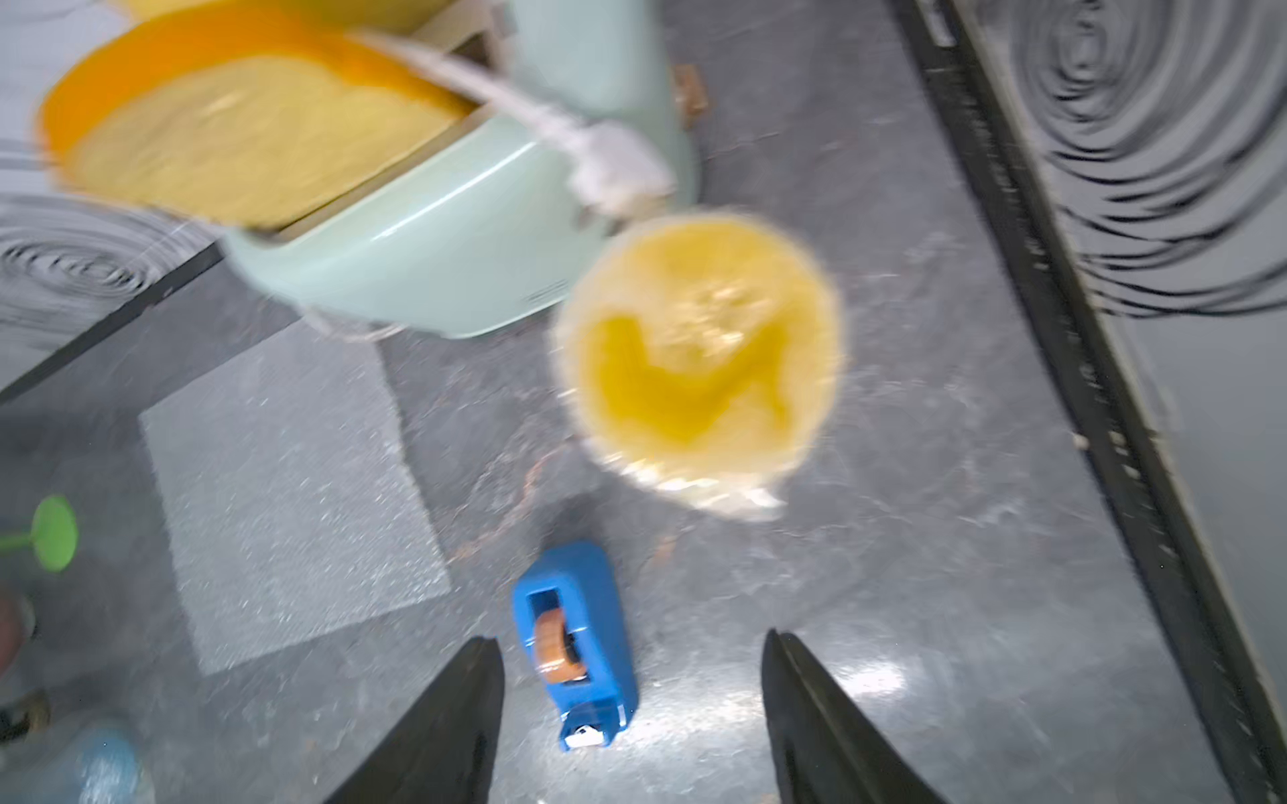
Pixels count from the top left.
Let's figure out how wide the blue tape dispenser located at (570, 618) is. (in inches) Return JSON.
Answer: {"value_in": 2.6}
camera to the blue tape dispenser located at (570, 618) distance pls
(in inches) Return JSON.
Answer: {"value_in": 11.5}
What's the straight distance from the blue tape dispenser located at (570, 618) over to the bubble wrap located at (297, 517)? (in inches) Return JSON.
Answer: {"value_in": 11.6}
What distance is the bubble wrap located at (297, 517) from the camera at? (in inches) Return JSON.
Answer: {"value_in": 16.3}
